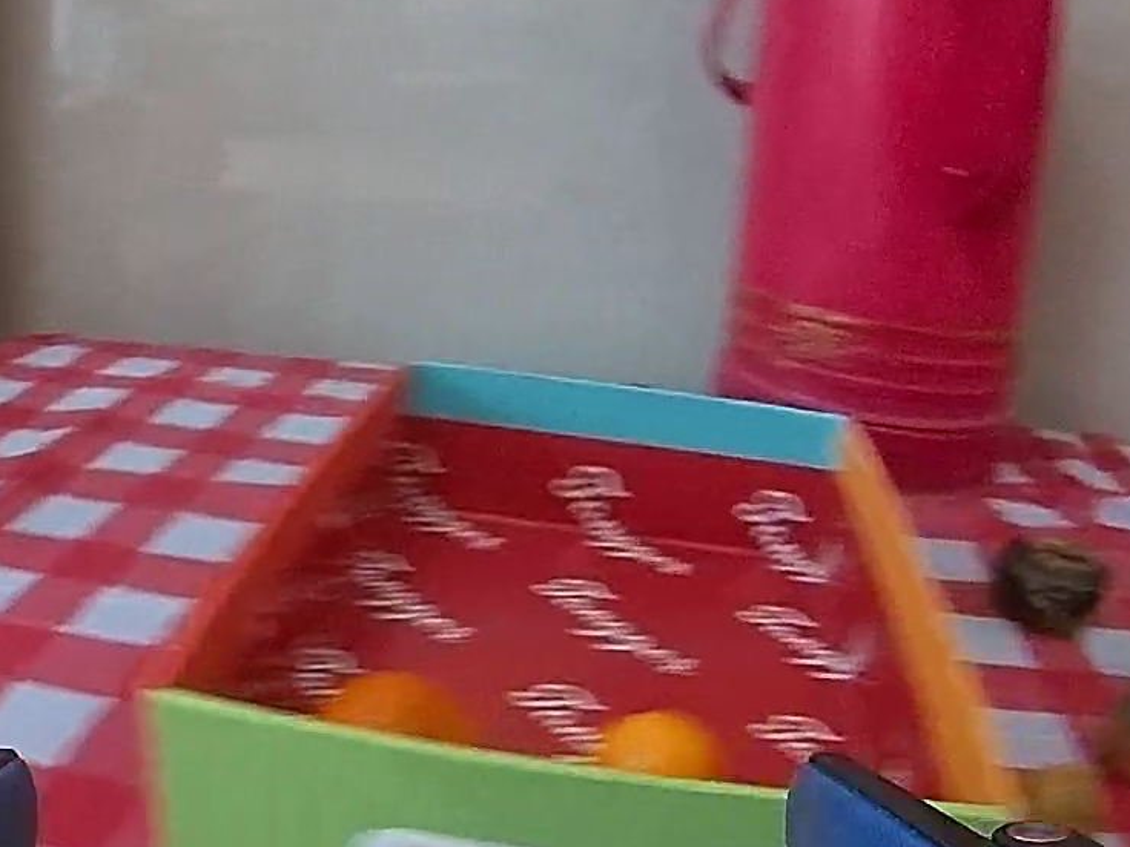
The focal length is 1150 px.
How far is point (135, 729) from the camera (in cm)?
29.7
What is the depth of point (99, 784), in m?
0.273
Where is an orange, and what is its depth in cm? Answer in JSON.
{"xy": [386, 701], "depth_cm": 25.0}
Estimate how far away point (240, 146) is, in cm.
64.6
